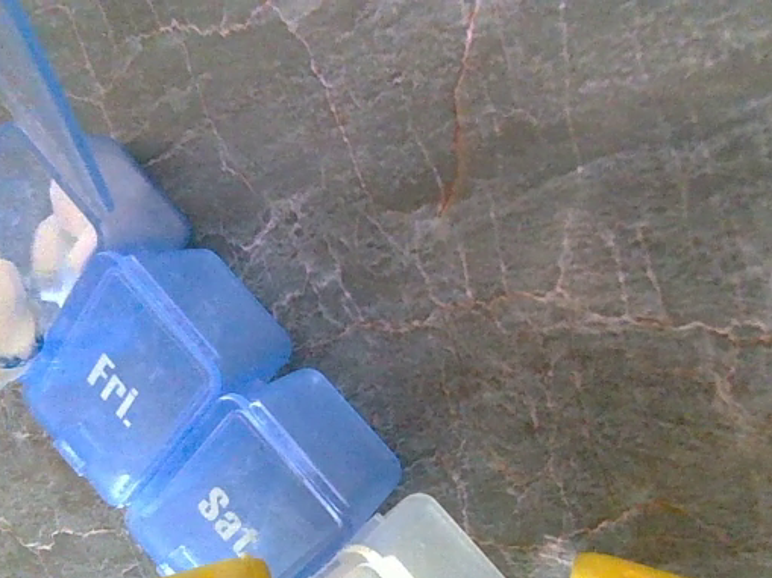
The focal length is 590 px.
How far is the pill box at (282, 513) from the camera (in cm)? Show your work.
Actual span ≈ 2.6 cm
Opposite edges: (206, 437), (328, 559)
Apparent span = √((328 − 206)² + (559 − 437)²) = 173 px
Distance from the camera = focal length × actual span ÷ apparent span = 590 × 2.6 ÷ 173 = 8.9 cm
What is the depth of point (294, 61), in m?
0.09
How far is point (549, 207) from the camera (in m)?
0.08
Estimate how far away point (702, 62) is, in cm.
7.3
